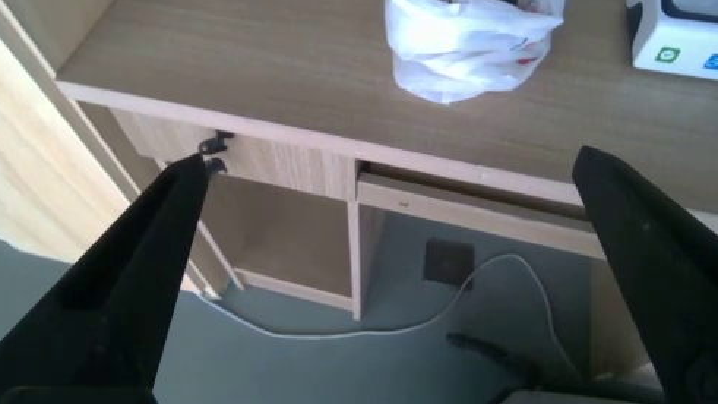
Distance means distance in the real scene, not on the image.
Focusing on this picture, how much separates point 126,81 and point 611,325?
2.824ft

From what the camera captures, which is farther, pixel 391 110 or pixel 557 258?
pixel 557 258

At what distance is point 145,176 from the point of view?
0.621 m

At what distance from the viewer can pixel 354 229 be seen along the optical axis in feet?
2.029

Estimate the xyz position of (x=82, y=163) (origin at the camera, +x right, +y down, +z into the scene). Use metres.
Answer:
(-0.326, -0.046, 0.553)

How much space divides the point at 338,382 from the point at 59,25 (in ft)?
2.442

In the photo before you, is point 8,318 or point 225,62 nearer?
point 225,62

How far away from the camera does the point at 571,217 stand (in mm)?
506

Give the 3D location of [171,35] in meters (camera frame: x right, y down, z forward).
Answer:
(-0.191, -0.169, 0.477)

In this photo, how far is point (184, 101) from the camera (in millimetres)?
440

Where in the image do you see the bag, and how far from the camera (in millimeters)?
(470, 3), 367 millimeters

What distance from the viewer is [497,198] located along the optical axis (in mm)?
503

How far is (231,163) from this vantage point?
509 millimetres

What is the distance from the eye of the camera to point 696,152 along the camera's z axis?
0.423m

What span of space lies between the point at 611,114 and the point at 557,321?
639mm

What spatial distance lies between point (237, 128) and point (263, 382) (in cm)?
63.5

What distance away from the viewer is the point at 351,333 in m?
0.966

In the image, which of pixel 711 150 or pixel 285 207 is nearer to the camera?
pixel 711 150
